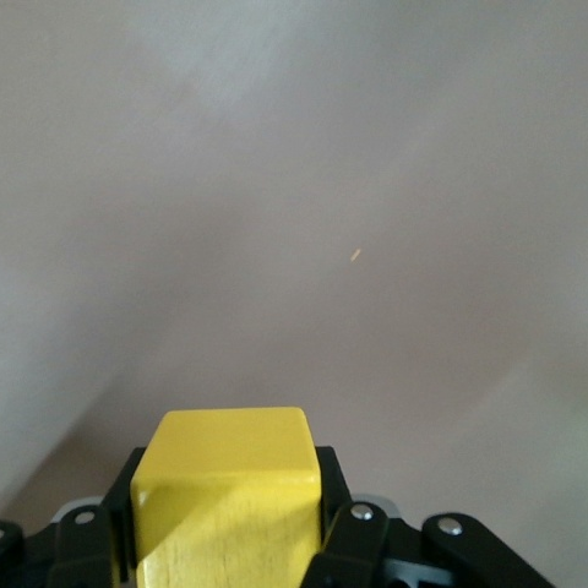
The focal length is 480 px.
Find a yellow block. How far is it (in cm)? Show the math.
Location: (228, 490)
Edges: (132, 497), (319, 497)
Size in pixels = 319 - 132 = 187 px
Real size ≈ 4.8 cm
Distance = focal length * real size / size in pixels = 480 * 4.8 / 187 = 12.3 cm
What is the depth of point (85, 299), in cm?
40.7
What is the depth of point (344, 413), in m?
0.485
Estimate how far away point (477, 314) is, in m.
0.475
